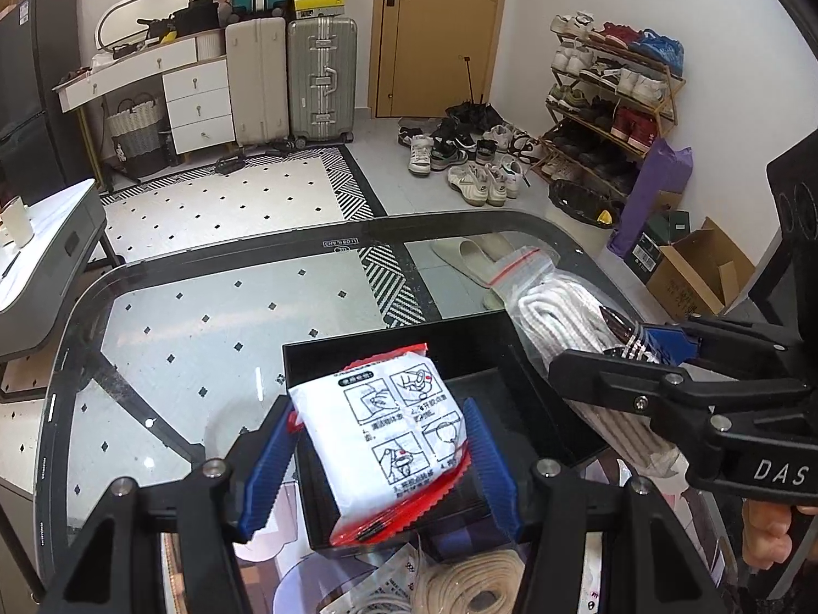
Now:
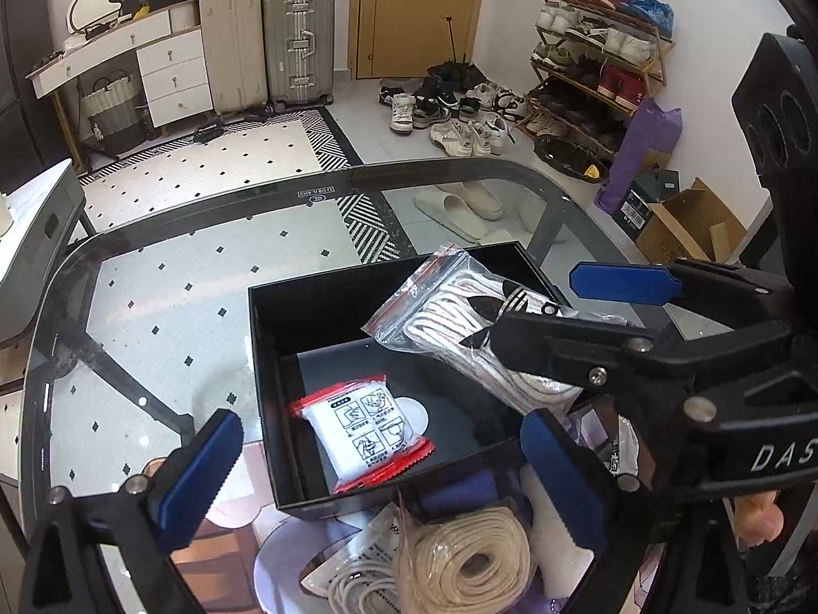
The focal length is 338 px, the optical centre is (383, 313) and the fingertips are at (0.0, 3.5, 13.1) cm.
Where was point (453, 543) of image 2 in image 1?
[464, 580]
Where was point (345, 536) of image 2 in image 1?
[362, 573]
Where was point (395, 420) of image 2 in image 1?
[425, 456]
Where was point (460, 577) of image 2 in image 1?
[468, 611]
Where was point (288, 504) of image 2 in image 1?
[320, 533]
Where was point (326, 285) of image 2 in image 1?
[355, 343]
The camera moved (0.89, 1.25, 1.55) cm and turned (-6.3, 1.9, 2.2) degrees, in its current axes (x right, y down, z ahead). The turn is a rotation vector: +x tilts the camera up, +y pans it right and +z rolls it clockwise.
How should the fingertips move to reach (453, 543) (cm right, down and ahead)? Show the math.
In image 1: (464, 580)
Lens distortion: too large to triangulate
Estimated depth: about 13.3 cm
Right of the camera: about 3.4 cm
Down from the camera: about 11.1 cm
From the fingertips = (right, down, depth) - fingertips = (3.4, 11.1, 13.3) - (0.0, 3.5, 13.1) = (3.4, 7.6, 0.2) cm
Between the fingers? no
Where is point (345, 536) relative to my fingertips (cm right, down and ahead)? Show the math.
In image 1: (362, 573)
Lens distortion: too large to triangulate
Estimated depth: about 15.6 cm
Right of the camera: about -2.1 cm
Down from the camera: about 12.3 cm
From the fingertips = (right, down, depth) - fingertips = (-2.1, 12.3, 15.6) - (0.0, 3.5, 13.1) = (-2.1, 8.8, 2.5) cm
Between the fingers? no
